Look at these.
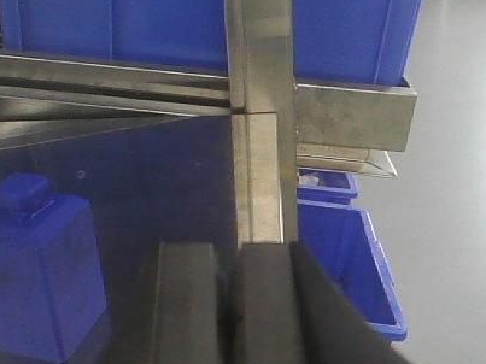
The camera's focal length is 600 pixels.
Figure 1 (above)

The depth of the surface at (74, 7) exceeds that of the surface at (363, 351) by 52.6 cm.
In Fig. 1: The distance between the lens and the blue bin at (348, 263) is 115.9 cm.
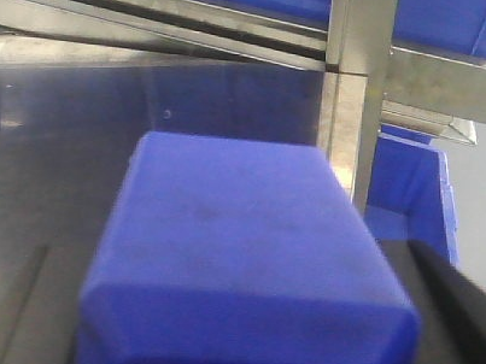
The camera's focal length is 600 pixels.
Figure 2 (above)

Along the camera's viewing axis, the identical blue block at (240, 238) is 8.7 cm out.
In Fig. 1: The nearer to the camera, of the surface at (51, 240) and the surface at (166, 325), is the surface at (166, 325).
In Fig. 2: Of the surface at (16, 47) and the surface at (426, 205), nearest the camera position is the surface at (16, 47).
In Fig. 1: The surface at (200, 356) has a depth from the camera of 8.7 cm.
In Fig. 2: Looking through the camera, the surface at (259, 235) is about 8.8 cm away.
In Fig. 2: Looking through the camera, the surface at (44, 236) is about 42.5 cm away.
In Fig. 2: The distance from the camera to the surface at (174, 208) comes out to 9.4 cm.
